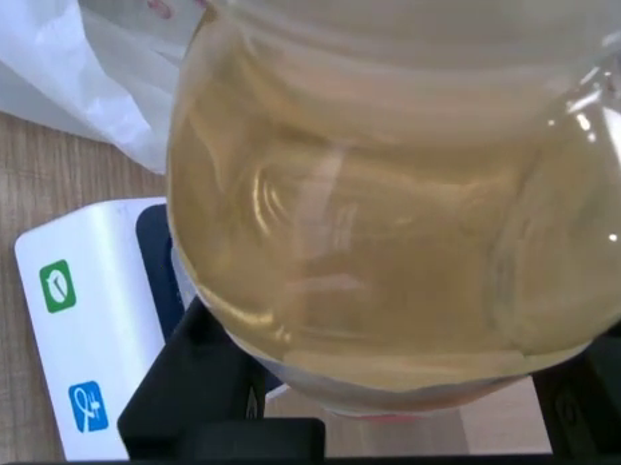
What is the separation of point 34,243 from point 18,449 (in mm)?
80

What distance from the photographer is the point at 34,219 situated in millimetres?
209

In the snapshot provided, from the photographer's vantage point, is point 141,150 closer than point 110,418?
No

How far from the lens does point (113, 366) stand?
163 millimetres

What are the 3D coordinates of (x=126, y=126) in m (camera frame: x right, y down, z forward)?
(-0.082, -0.048, 0.201)

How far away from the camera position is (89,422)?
6.59 inches

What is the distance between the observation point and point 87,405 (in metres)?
0.168

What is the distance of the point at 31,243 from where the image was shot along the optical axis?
17.9 cm

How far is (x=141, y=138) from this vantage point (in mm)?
205

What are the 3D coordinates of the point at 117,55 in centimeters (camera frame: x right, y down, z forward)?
(-11.1, -10.3, 26.0)

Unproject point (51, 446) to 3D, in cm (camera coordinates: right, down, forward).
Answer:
(-10.5, 8.7, 18.5)

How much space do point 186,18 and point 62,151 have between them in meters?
0.153

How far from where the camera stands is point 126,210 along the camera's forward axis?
0.170m

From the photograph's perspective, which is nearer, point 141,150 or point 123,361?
point 123,361

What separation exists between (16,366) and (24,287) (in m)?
0.033

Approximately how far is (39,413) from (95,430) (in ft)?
0.120

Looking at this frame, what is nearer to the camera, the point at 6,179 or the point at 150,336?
the point at 150,336

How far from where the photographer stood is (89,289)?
0.167 m

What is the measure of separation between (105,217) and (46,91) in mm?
68

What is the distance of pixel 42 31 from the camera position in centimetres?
18.3

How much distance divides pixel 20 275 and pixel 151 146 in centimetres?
7.9
